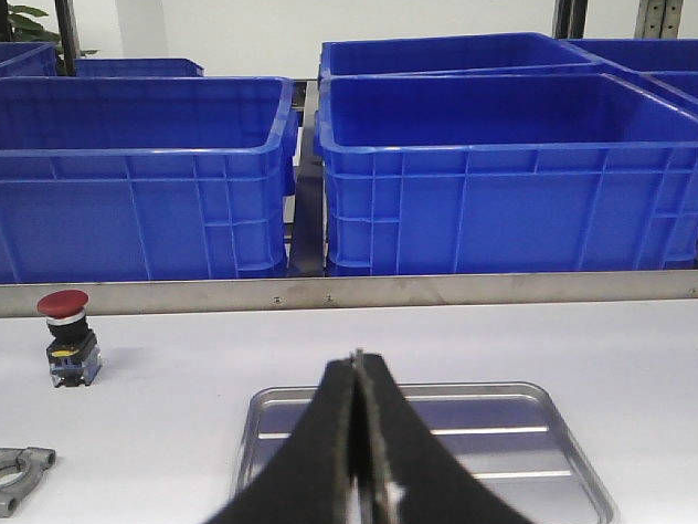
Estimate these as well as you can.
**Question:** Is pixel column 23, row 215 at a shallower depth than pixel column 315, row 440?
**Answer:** No.

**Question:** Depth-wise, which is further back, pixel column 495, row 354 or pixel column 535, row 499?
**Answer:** Pixel column 495, row 354.

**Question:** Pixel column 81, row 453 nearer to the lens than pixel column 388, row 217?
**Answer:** Yes.

